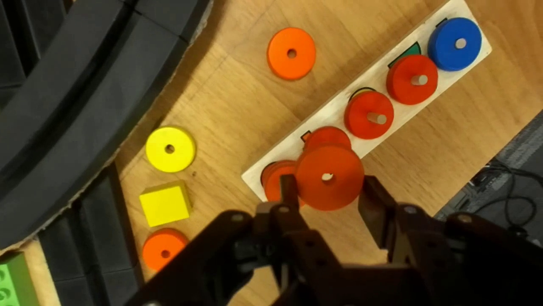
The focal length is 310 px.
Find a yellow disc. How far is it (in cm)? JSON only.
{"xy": [169, 161], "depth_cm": 24.1}
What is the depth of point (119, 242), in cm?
24.9
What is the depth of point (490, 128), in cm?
27.0
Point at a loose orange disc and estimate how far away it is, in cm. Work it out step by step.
Location: (282, 61)
Edge pixels: (291, 27), (291, 80)
Size in the image = 80 - 27 = 53 px
Real size ~ 3.7 cm
Depth = focal length * real size / size in the image = 310 * 3.7 / 53 = 21.6 cm
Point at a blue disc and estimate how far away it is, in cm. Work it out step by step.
Location: (450, 51)
Edge pixels: (454, 17), (454, 71)
Size in the image = 71 - 17 = 54 px
Real size ~ 3.7 cm
Depth = focal length * real size / size in the image = 310 * 3.7 / 54 = 21.2 cm
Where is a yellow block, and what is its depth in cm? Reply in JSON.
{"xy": [165, 203], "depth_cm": 24.3}
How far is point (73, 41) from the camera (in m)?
0.187
